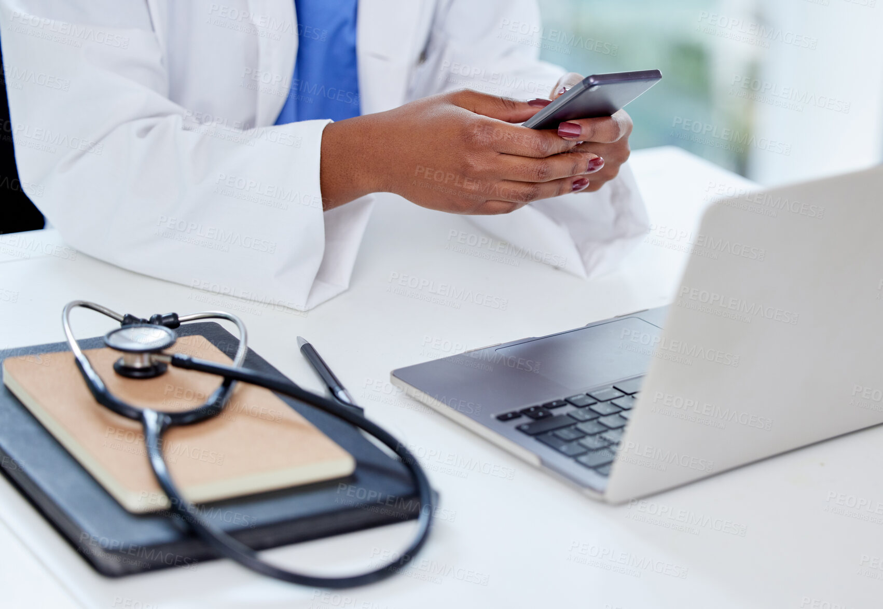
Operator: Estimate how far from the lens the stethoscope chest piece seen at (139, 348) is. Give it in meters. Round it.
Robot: Roughly 0.78 m.
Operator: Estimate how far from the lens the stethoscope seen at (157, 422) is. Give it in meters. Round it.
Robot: Roughly 0.73 m.
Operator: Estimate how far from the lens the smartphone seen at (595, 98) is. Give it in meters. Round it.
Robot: Roughly 0.94 m.
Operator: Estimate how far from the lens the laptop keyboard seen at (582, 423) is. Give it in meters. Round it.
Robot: Roughly 0.82 m.
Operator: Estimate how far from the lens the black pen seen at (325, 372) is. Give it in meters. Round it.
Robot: Roughly 0.88 m.
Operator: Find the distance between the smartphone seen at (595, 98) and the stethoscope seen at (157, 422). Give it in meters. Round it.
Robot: It comes to 0.41 m.
